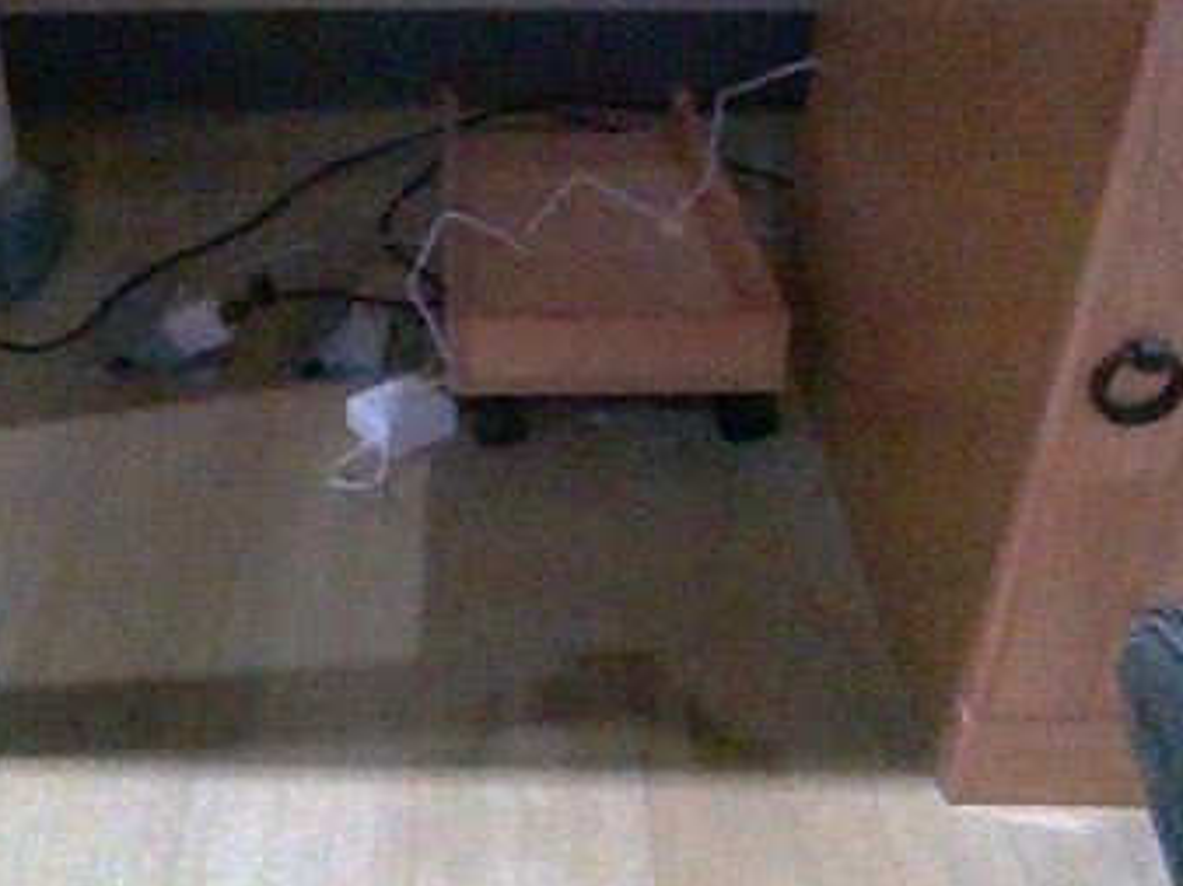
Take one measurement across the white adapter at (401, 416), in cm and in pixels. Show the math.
Physical span: about 7.7 cm
Opposite edges: (357, 434), (451, 396)
Span in the image = sqrt((451 - 357)^2 + (434 - 396)^2) = 101 px
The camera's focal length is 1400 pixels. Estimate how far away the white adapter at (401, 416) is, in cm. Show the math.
Distance = focal length * physical span / span in the image = 1400 * 7.7 / 101 = 106.7 cm
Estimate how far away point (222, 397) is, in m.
1.105
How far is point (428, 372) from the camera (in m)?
1.133
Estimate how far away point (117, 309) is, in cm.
121.5
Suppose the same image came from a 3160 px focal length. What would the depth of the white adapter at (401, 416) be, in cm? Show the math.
Distance = focal length * physical span / span in the image = 3160 * 7.7 / 101 = 240.9 cm
